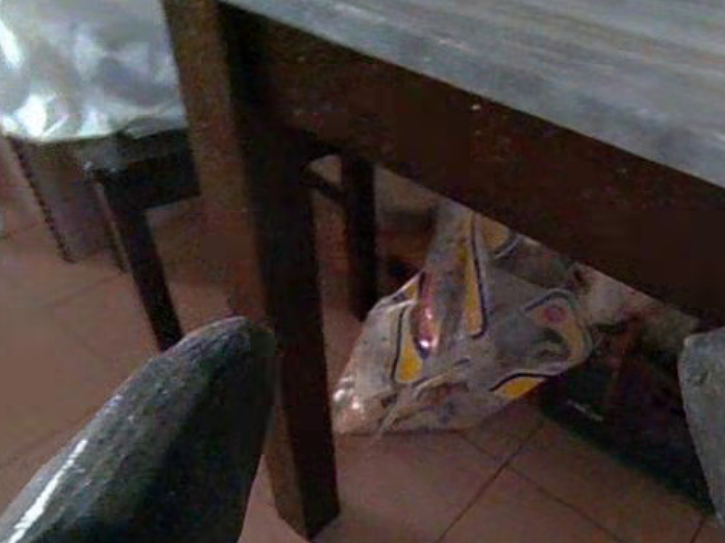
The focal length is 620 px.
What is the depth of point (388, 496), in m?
0.90
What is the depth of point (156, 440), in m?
0.07
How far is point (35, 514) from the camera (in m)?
0.06
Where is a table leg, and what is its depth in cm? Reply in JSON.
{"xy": [251, 160], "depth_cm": 42.8}
